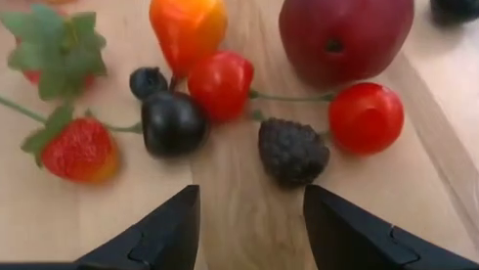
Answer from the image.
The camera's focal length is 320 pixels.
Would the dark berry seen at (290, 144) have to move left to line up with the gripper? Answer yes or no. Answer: Yes
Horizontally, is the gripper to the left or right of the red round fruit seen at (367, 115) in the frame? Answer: Left
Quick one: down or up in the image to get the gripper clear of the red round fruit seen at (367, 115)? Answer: Down
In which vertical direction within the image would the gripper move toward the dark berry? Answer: Up
